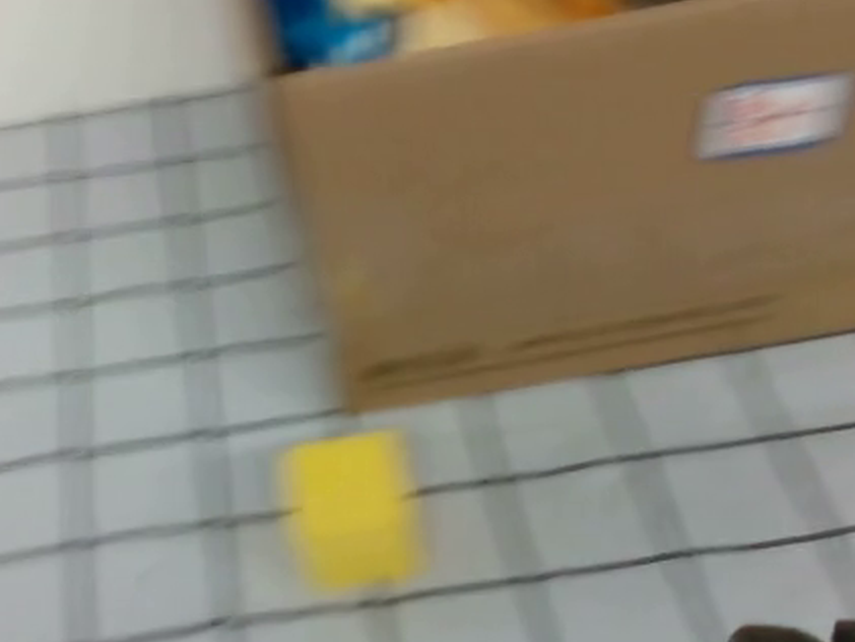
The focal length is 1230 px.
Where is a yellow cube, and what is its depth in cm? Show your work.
Location: (352, 521)
Opposite edges: (337, 440), (363, 584)
Size in pixels = sqrt((363 - 337)^2 + (584 - 440)^2) = 146 px
True size: about 4.7 cm
Distance = focal length * true size / size in pixels = 1230 * 4.7 / 146 = 39.6 cm
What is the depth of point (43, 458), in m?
0.45
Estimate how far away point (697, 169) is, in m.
0.37
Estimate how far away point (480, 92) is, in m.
0.33
